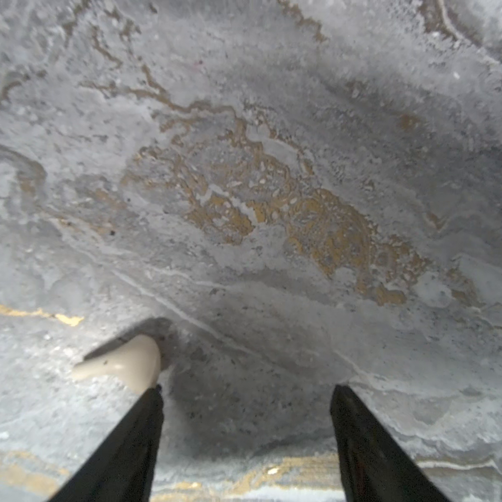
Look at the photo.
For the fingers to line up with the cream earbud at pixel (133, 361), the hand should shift 4 cm left.
